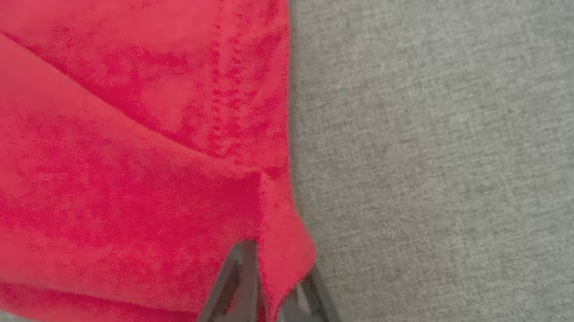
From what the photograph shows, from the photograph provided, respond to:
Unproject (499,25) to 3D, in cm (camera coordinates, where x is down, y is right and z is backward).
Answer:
(-3.6, 5.6, -13.3)

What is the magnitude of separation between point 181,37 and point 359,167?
64mm

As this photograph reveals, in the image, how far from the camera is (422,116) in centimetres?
12.9

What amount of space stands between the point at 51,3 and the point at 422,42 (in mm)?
110

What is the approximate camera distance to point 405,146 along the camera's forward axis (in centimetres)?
12.8

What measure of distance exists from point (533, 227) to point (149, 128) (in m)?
0.107

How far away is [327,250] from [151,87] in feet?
0.229

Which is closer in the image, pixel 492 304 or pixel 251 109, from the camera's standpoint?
pixel 492 304

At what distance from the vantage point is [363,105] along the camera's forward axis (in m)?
0.132

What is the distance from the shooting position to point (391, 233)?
0.122 metres

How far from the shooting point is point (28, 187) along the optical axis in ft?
0.447

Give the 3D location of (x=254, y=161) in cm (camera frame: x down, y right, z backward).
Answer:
(0.0, -0.9, -13.1)

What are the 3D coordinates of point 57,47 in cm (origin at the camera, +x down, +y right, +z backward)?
(-3.4, -6.9, -14.8)

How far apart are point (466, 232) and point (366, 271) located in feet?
0.089

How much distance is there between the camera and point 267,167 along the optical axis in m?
0.130

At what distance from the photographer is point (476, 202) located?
122 millimetres

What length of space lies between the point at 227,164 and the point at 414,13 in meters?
0.065

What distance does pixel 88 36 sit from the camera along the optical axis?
148 millimetres

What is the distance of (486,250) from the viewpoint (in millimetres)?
118
